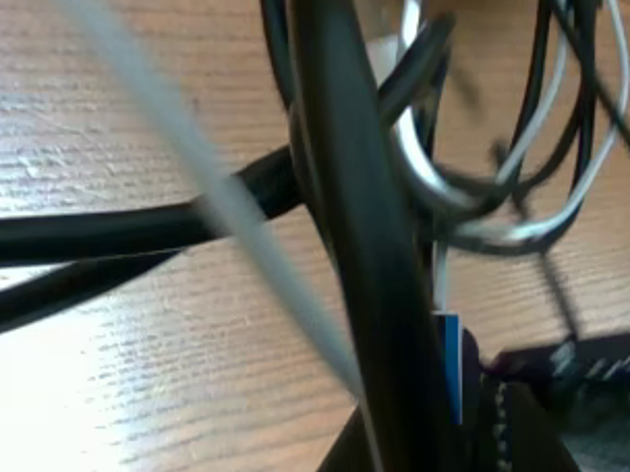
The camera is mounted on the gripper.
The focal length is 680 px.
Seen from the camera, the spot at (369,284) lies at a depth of 6.1 cm.
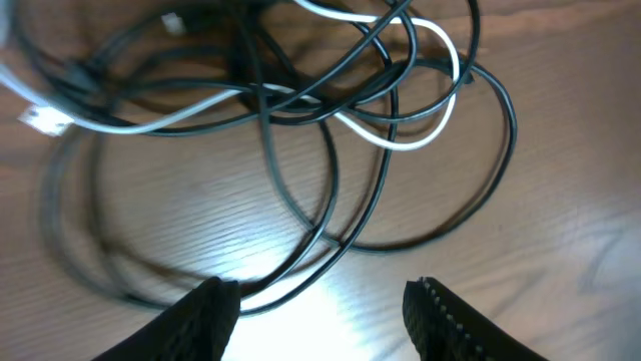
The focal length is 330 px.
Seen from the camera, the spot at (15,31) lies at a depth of 15.5 cm.
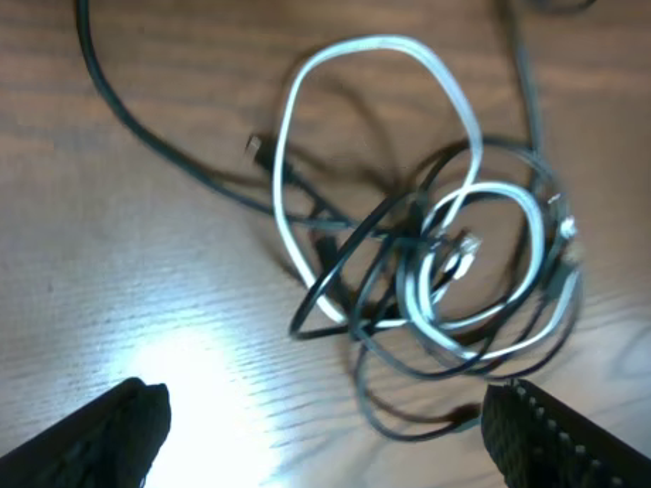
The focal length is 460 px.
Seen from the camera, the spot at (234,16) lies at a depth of 20.9 cm.
